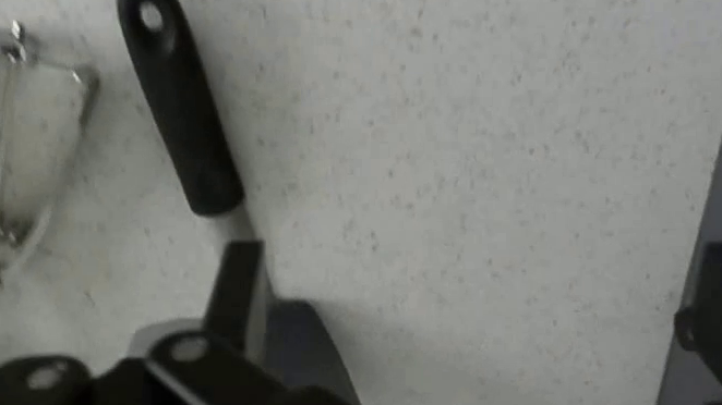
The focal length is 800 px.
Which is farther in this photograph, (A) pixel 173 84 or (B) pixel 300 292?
(B) pixel 300 292

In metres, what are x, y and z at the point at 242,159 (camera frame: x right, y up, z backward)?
(-0.058, 0.021, -0.385)

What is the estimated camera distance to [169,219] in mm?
392

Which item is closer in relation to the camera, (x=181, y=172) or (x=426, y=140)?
(x=181, y=172)

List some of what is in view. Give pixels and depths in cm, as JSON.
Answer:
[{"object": "pale counter", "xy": [448, 65], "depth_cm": 38.6}]

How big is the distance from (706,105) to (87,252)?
0.331 meters

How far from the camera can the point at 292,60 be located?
365mm

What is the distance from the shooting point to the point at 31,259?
0.384 meters

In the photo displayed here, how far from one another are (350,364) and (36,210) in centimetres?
20.0

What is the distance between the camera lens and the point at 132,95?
1.164 feet

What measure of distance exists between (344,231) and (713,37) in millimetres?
213

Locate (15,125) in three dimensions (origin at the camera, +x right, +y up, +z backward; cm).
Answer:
(-15.3, 3.4, -34.6)

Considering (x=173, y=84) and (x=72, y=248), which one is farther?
(x=72, y=248)

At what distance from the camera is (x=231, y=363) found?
4.45 inches

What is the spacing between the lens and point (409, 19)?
369mm

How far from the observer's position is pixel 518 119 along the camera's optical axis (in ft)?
1.352

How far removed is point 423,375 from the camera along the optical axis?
0.489 m

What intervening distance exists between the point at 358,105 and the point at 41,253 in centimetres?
17.0
